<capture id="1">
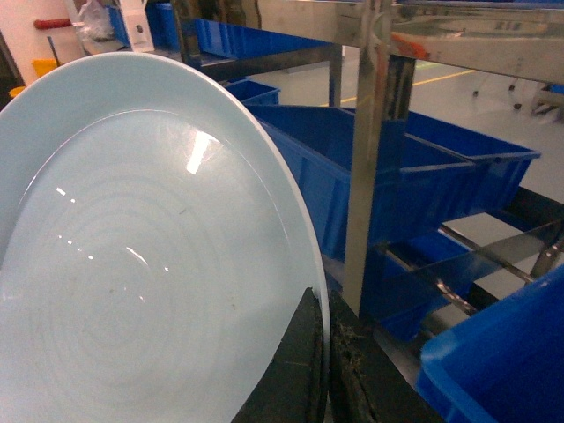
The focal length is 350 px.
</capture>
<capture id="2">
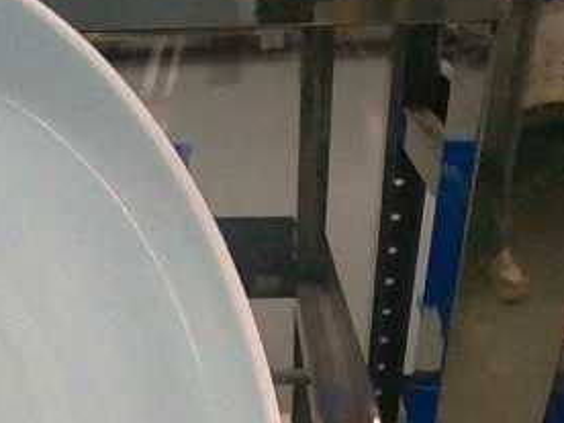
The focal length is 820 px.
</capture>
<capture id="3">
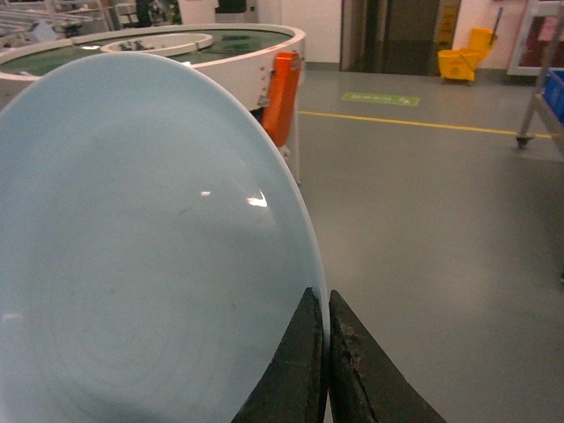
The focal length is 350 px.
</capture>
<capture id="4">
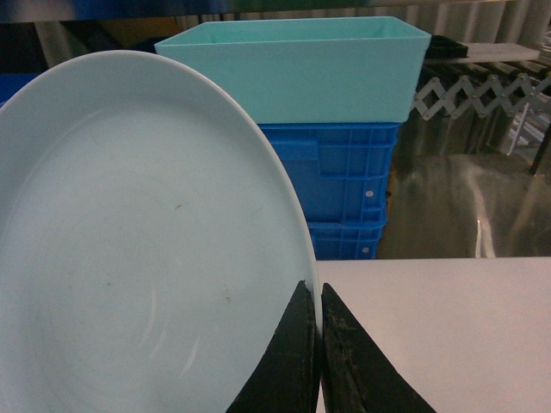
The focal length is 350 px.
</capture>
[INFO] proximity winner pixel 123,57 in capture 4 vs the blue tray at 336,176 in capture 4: pixel 123,57 in capture 4
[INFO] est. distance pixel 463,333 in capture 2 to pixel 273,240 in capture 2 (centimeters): 78.9
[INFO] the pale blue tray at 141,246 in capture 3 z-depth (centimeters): 13.5
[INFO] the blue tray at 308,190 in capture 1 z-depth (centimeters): 64.9
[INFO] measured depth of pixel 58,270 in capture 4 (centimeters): 14.4
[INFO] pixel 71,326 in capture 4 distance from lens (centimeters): 14.0
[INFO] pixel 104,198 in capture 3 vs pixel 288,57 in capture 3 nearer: pixel 104,198 in capture 3
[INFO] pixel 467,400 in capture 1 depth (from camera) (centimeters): 23.7
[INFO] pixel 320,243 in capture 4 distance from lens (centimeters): 56.0
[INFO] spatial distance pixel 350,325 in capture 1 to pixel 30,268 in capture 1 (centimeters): 14.0
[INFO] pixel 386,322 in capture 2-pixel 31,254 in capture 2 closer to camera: pixel 31,254 in capture 2
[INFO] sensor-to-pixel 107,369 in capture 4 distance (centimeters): 13.2
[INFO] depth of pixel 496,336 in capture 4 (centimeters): 42.6
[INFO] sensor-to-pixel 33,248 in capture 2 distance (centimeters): 11.7
